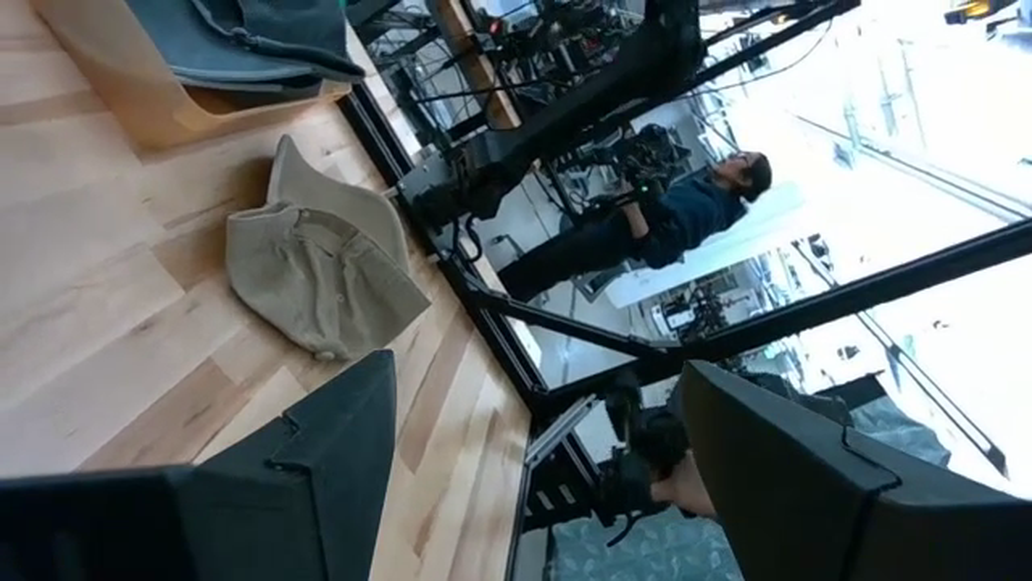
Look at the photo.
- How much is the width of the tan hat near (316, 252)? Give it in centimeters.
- 17.4 cm.
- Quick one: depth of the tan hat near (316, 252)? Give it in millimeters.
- 499 mm.
